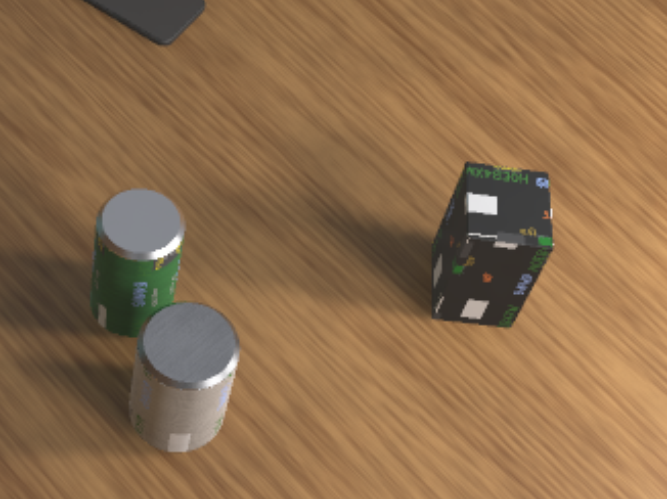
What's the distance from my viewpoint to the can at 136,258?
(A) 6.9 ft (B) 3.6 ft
(B)

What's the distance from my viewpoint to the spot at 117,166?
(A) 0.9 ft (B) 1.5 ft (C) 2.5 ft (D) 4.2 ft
(D)

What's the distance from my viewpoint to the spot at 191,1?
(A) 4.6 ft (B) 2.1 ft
(A)

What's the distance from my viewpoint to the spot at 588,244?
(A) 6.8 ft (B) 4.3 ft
(B)

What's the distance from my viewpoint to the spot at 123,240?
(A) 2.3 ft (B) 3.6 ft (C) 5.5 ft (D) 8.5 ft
(B)

